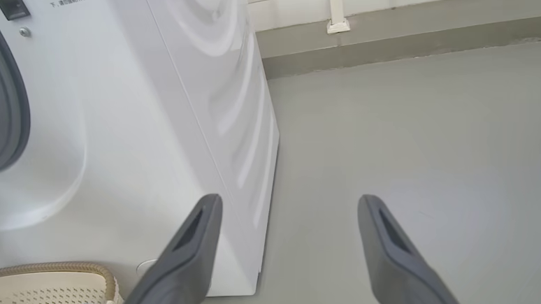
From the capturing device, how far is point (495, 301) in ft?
1.45

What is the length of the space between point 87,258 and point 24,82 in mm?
264

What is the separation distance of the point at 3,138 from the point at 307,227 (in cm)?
45.0

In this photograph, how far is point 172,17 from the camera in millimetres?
333

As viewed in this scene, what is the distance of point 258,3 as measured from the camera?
1144 millimetres

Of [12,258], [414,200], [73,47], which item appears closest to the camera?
[73,47]

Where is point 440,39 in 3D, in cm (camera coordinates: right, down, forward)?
(49.1, -32.3, 97.6)

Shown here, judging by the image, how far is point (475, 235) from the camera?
1.713 ft

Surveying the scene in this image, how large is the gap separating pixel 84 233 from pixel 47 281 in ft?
0.46

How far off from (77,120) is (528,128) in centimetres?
78.0

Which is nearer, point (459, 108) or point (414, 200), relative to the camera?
point (414, 200)

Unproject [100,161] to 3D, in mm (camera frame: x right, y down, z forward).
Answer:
(-171, 9, 355)

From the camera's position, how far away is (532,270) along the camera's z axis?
1.508 ft

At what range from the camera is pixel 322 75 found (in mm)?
1059

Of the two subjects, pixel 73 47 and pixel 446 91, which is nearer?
pixel 73 47

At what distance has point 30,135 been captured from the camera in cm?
36.9

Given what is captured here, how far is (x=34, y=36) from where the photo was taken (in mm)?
292

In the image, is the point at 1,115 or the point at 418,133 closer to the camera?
the point at 1,115

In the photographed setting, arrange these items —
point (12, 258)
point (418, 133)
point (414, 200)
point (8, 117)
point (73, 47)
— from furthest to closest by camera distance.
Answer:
point (418, 133) > point (414, 200) > point (12, 258) > point (8, 117) > point (73, 47)

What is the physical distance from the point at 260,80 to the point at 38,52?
0.41 m

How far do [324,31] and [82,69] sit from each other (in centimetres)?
94.7

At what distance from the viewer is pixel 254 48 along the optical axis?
2.128ft

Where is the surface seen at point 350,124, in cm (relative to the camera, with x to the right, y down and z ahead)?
(19.4, -6.5, 82.5)
